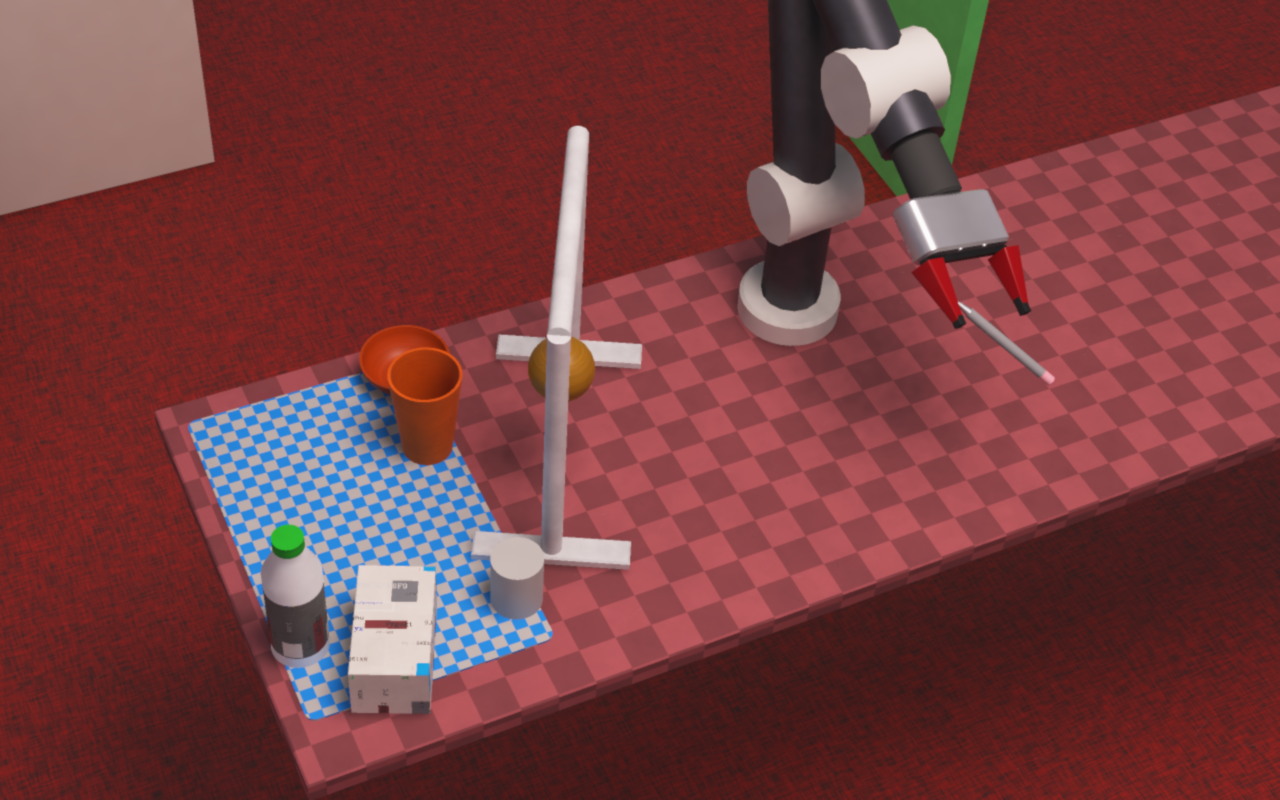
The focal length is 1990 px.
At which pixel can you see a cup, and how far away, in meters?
[425, 402], 2.001 meters

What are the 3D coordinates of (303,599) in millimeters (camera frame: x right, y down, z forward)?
(-311, 184, 1836)

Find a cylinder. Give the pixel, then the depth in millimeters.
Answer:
(516,578), 1917 millimeters

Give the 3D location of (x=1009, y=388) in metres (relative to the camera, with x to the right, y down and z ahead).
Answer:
(0.411, -0.013, 2.216)

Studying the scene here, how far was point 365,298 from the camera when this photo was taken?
3.37 meters

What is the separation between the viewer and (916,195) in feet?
6.30

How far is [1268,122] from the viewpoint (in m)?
2.56

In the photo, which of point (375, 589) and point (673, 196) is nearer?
point (375, 589)

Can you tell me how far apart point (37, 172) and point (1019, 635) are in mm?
1824

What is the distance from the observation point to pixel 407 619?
1.88 meters

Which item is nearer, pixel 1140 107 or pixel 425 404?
pixel 425 404

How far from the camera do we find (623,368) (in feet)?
7.23

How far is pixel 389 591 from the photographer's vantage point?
1.90 metres

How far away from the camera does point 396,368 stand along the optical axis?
6.699ft

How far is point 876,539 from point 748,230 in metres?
1.54

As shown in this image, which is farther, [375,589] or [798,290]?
[798,290]

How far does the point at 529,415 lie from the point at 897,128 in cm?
51.6

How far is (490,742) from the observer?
2.80 m

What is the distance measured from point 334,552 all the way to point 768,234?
57.5 centimetres
